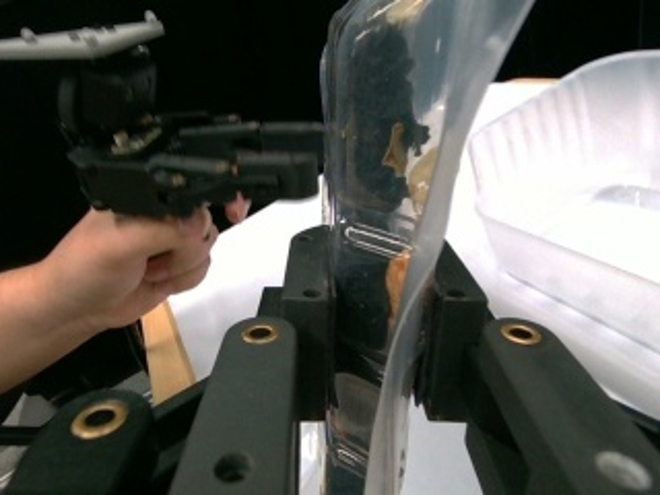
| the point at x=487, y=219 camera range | 0.277 meters |
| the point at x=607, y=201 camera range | 0.319 meters |
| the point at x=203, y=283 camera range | 0.443 meters |
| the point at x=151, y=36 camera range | 0.238 meters |
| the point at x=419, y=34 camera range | 0.068 meters |
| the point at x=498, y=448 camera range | 0.071 meters |
